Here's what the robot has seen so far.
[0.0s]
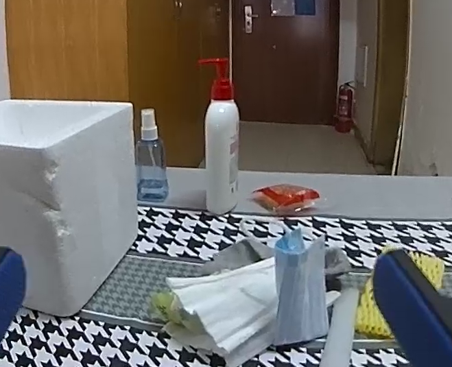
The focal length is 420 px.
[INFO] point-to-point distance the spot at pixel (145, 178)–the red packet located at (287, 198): 0.200 meters
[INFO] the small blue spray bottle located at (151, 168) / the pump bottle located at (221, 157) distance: 0.115 meters
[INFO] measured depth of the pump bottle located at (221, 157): 0.528 meters
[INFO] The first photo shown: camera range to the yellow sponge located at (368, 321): 0.334 meters
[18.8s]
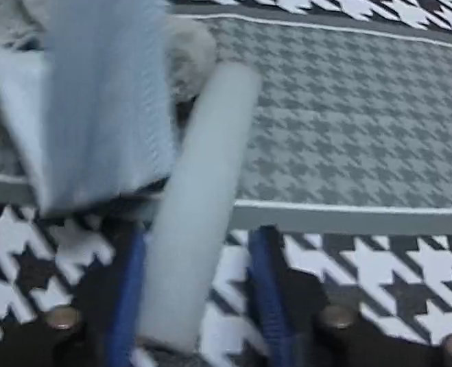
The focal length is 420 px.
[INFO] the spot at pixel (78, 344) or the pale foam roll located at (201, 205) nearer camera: the spot at pixel (78, 344)
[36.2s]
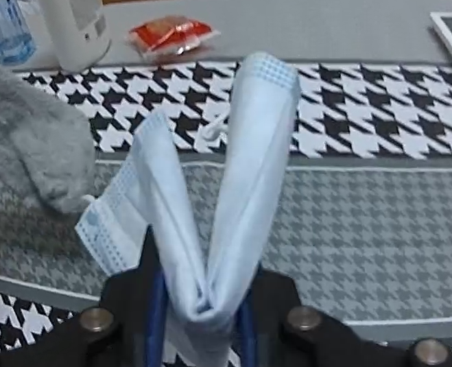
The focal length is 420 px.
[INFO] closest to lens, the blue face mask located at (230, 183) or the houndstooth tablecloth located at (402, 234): the blue face mask
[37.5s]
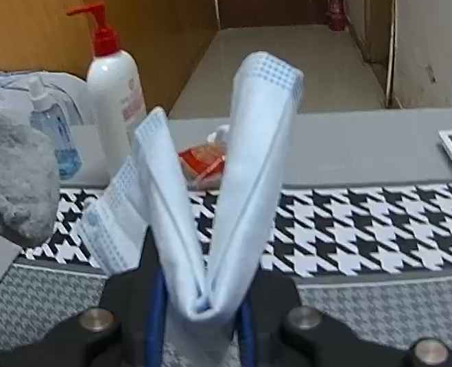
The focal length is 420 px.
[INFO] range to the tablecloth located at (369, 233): 0.359 meters
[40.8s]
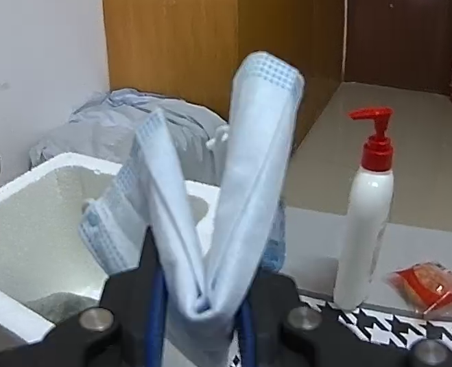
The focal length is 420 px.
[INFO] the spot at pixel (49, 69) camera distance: 1.379 meters
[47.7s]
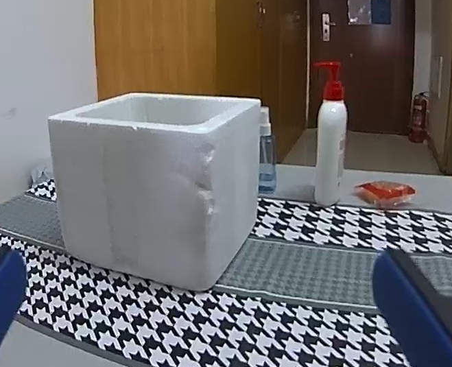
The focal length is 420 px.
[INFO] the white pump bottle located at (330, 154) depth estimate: 0.568 meters
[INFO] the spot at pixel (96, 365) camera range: 0.303 meters
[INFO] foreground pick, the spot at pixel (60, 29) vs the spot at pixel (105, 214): the spot at pixel (105, 214)
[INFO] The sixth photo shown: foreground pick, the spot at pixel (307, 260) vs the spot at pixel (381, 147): the spot at pixel (307, 260)
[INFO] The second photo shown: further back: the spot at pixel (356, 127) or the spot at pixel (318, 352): the spot at pixel (356, 127)
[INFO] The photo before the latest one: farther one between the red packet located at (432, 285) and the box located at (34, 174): the red packet
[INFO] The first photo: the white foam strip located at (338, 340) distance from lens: 0.316 meters
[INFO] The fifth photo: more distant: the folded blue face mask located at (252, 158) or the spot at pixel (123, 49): the spot at pixel (123, 49)
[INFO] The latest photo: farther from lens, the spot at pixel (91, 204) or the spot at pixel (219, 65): the spot at pixel (219, 65)
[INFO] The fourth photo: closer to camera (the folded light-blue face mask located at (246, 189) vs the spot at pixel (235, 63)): the folded light-blue face mask located at (246, 189)
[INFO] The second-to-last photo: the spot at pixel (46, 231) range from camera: 0.334 meters
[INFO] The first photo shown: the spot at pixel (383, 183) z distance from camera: 0.651 meters
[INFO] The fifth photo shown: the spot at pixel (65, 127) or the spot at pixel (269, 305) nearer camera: the spot at pixel (269, 305)
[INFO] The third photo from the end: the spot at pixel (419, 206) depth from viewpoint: 0.376 meters
